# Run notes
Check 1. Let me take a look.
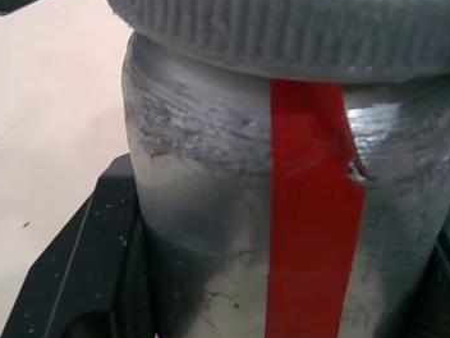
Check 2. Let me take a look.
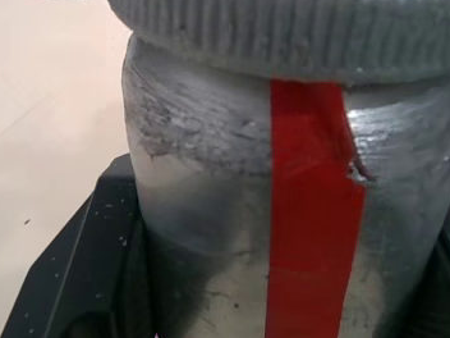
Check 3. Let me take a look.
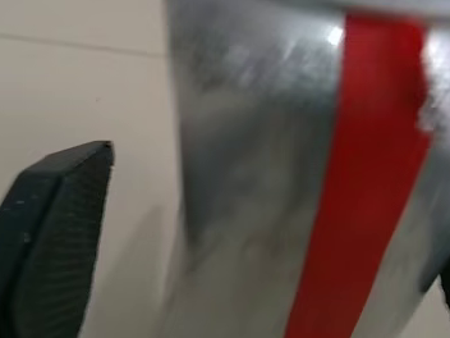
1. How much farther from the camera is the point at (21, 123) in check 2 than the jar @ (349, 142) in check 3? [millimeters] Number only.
305
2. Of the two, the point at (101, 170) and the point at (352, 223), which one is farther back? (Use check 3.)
point at (101, 170)
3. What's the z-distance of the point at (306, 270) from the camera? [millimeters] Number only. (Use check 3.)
68
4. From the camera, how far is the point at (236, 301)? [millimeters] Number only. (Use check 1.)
65
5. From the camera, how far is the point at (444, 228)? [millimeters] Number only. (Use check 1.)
68
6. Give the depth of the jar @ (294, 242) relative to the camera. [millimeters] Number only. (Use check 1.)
58
